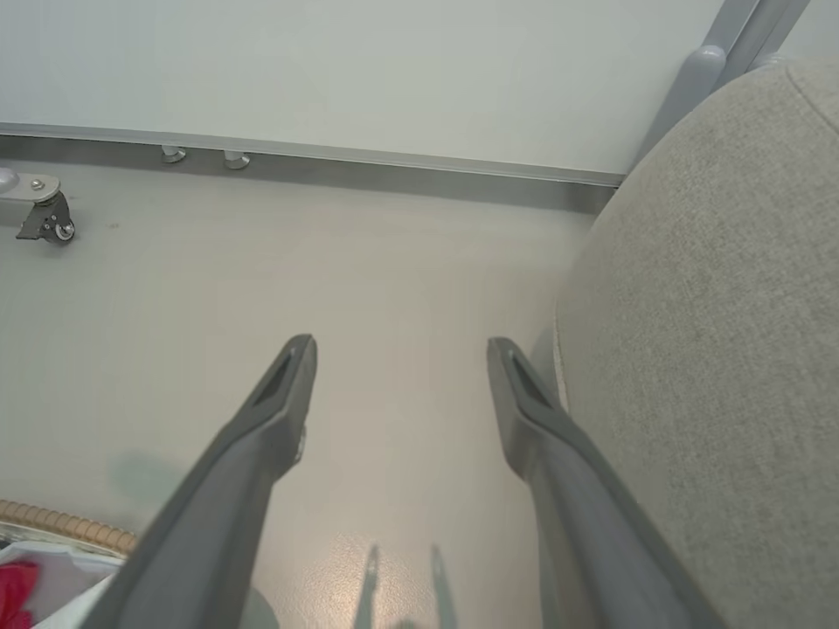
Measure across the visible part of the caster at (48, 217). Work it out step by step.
Physical span: about 5.5 cm
Edges: (45, 240), (51, 196)
Span in the image = sqrt((51 - 45)^2 + (240 - 196)^2) = 44 px
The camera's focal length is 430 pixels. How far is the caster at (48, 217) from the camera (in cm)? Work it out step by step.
Distance from the camera = focal length * physical span / span in the image = 430 * 5.5 / 44 = 53.8 cm
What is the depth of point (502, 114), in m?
0.506
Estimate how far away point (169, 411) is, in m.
0.430
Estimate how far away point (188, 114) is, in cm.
55.2
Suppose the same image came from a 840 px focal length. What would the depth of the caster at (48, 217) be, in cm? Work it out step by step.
Distance from the camera = focal length * physical span / span in the image = 840 * 5.5 / 44 = 105.0 cm
